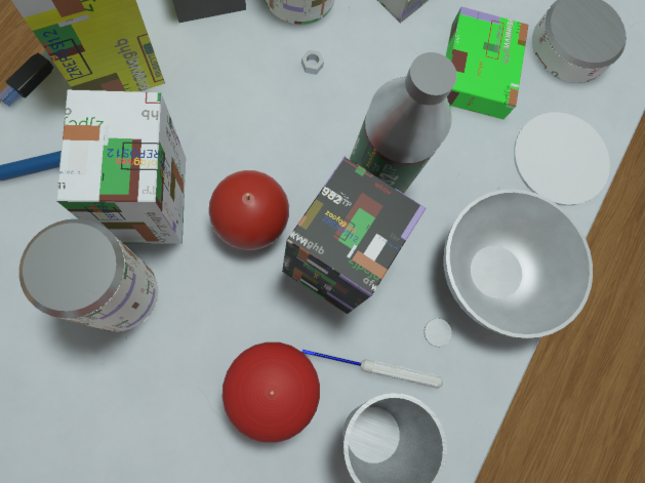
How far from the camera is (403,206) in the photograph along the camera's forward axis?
38.2 cm

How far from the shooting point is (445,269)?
0.450m

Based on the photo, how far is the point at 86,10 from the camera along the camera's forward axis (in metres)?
0.389

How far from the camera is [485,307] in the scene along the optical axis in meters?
0.486

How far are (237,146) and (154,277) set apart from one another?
0.145 m

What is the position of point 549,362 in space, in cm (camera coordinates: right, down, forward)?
(60.5, 32.4, 143.7)

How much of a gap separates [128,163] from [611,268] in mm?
1498

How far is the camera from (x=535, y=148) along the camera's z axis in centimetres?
53.2

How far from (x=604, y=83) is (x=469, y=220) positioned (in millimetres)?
232

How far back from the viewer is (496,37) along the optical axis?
1.736 ft

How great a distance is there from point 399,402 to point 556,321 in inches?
6.22

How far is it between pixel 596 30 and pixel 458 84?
0.511 feet

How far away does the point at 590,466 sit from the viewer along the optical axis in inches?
54.43

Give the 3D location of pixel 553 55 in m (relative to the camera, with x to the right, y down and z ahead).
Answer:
(0.229, -0.184, 0.536)

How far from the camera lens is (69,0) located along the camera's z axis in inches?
14.73

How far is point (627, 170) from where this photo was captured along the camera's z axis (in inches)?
62.97

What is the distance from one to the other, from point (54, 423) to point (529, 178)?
0.476 meters

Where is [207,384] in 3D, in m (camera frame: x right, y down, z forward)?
(-0.097, 0.121, 0.453)
